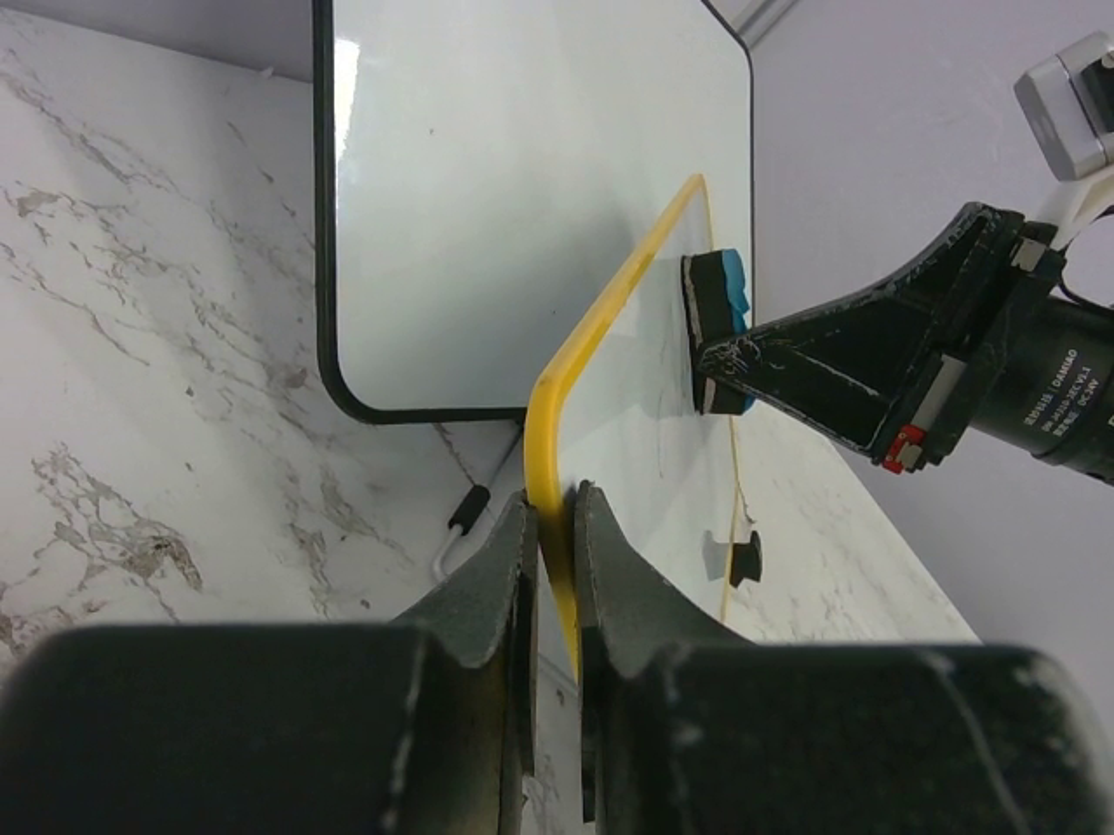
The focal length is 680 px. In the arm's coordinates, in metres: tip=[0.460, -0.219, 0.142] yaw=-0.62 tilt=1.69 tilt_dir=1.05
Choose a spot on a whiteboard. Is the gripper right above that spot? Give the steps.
Whiteboard: pixel (512, 138)
Where the gripper would land: (311, 720)
Error right in the image ≈ -0.021 m, after correcting for the viewing angle (in raw pixels, the point is right of the landing spot)
Error up in the image ≈ 0.222 m
Image right, in the arm's axes = (cos(yaw), sin(yaw)) = (cos(-0.62), sin(-0.62)) = (0.814, -0.581)
Image up, in the arm's axes = (-sin(yaw), cos(yaw)) = (0.581, 0.814)
Move = error right × image right + error up × image up = -0.021 × (0.814, -0.581) + 0.222 × (0.581, 0.814) = (0.112, 0.193) m
New position = tip + move = (0.460, -0.219) + (0.112, 0.193) = (0.572, -0.026) m
Distance to move = √(0.112² + 0.193²) = 0.223 m
Lined up (within 0.02 m)? 0.223 ≥ 0.02, so no
